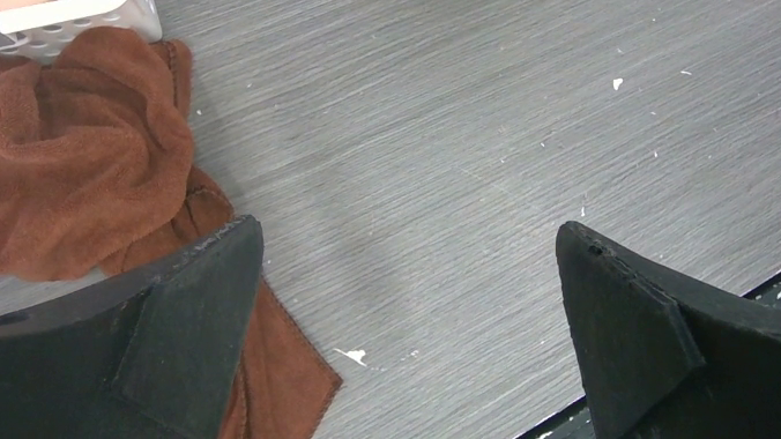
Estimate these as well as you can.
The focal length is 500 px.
Input: Which border of the frame, right or left, lies nearest the brown cloth at (71, 191)?
Output: left
Input: With the gripper at the image centre, which of its sides is less likely to bump the brown cloth at (71, 191), left or right?
Output: right
